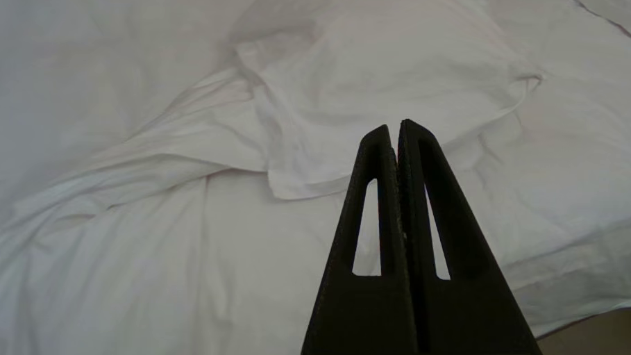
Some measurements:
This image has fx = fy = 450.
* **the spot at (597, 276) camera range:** 61.2 cm
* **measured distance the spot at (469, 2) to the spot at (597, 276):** 43.6 cm
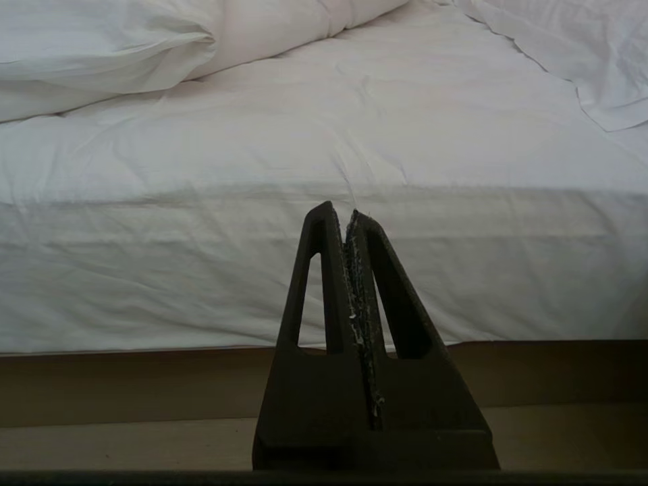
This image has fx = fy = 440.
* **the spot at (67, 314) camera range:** 52.8 cm
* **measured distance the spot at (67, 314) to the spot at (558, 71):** 75.3 cm
